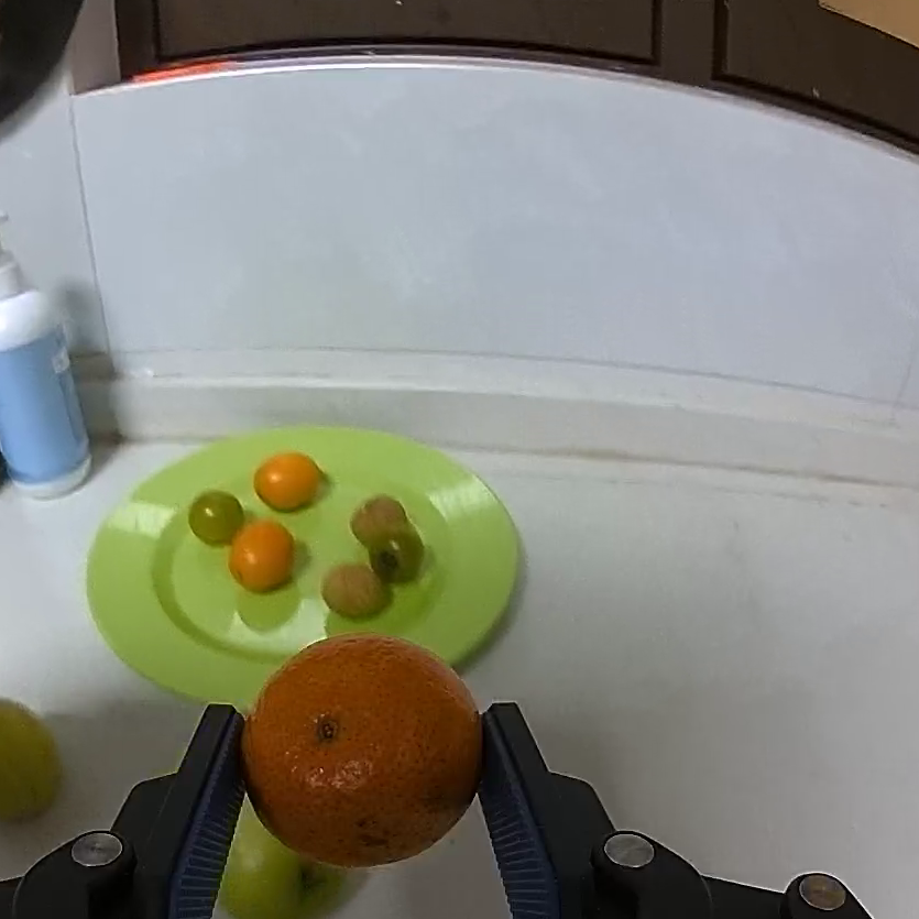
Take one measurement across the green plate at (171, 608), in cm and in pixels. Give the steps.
Real size ≈ 21.9 cm
Opposite edges: (90, 605), (508, 514)
Size in pixels = √((508 - 90)² + (605 - 514)²) = 428 px
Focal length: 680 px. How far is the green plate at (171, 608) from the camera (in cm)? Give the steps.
Depth = focal length · real size / size in pixels = 680 · 21.9 / 428 = 34.8 cm
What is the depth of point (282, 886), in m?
0.186
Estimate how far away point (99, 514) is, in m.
0.400
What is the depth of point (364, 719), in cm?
10.3
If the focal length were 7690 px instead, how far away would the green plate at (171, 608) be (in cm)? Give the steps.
Depth = focal length · real size / size in pixels = 7690 · 21.9 / 428 = 393.5 cm
